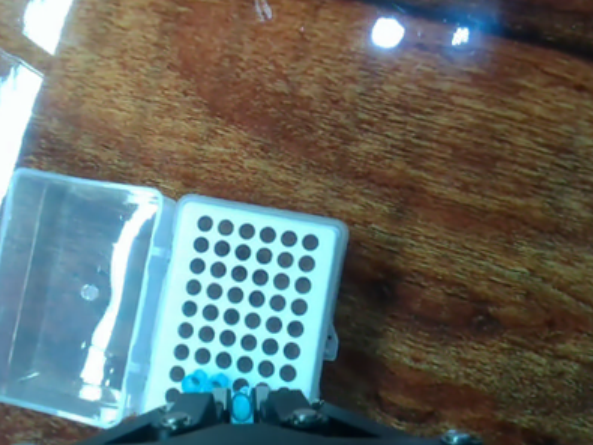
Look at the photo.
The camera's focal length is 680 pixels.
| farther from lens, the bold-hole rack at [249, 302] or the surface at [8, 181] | The surface at [8, 181]. |
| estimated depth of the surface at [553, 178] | 0.39 meters. |
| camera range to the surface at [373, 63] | 0.39 meters. |
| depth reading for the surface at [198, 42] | 0.39 meters. |
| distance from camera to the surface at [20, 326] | 0.38 meters. |
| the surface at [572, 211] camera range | 0.39 meters. |
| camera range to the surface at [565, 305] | 0.38 meters. |
